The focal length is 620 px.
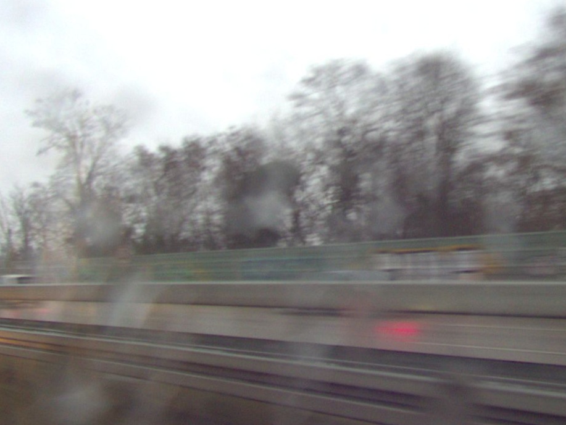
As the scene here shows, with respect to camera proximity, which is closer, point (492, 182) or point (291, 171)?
point (492, 182)

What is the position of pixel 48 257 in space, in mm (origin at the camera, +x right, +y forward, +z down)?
(-18542, 51160, 3603)

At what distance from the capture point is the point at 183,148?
4109cm

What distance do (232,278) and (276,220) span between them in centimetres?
455

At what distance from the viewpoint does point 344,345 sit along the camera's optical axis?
449 inches

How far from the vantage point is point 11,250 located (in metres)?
60.5

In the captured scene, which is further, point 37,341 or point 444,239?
point 444,239

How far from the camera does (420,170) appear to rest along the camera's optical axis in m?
26.0

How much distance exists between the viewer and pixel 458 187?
2230cm

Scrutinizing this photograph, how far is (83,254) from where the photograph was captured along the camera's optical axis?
162 ft

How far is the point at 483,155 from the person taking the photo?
22861 mm

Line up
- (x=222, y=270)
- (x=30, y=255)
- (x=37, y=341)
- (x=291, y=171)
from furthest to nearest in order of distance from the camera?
(x=30, y=255), (x=291, y=171), (x=222, y=270), (x=37, y=341)

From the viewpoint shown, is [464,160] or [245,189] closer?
[464,160]

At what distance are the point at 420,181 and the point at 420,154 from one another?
114 centimetres

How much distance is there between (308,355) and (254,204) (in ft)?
80.3

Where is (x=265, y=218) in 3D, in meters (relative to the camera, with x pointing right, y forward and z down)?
(-0.90, 33.20, 0.36)

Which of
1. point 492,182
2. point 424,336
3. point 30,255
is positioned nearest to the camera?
point 424,336

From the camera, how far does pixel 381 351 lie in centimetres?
1035

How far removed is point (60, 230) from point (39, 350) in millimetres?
45115

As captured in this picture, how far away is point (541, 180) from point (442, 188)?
147 inches

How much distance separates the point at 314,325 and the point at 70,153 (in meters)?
47.1

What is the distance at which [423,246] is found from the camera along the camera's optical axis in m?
22.1

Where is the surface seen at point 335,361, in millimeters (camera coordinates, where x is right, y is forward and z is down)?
(825, 9404, 2241)
